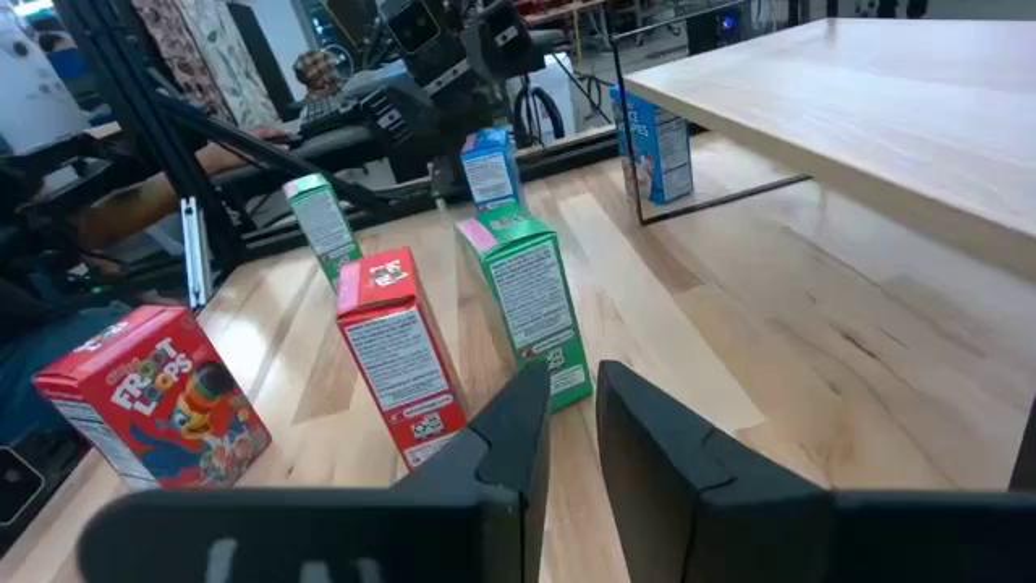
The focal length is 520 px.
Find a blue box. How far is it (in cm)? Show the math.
Pixel: (659, 130)
Endpoints: (621, 147), (688, 136)
Apparent span = √((688 − 621)² + (147 − 136)²) = 68 px
True span ≈ 7.3 cm
Distance = focal length × true span ÷ apparent span = 520 × 7.3 ÷ 68 = 55.8 cm
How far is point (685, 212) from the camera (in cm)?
53.8
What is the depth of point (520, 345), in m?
0.312
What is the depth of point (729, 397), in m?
0.312
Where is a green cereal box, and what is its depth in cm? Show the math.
Pixel: (308, 191)
Endpoints: (308, 239), (347, 220)
Apparent span = √((347 − 308)² + (239 − 220)²) = 43 px
True span ≈ 4.3 cm
Distance = focal length × true span ÷ apparent span = 520 × 4.3 ÷ 43 = 52.0 cm
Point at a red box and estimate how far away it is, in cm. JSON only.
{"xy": [141, 387], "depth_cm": 30.1}
